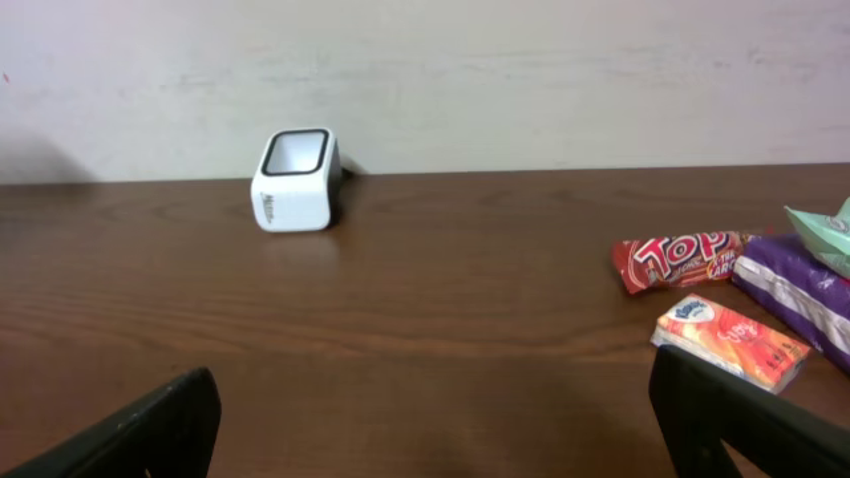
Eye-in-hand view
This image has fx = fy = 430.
Could you tell me how far to the left or right the mint-green packet at [821, 230] is from the fingers? Reply in plain English.
=> 26.0 centimeters right, more or less.
Would you need to slide right to line up with the snack packet at [680, 260]? Write 1 for yes and 0 for no.
=> 1
How far must the end effector move forward until its tips are level with the snack packet at [680, 260]? Reply in plain English.
=> Estimated 23.8 centimeters.
I want to know the distance between the gripper fingertips and the small orange packet at [704, 327]. Reply in plain English.
=> Estimated at 27.0 centimeters.
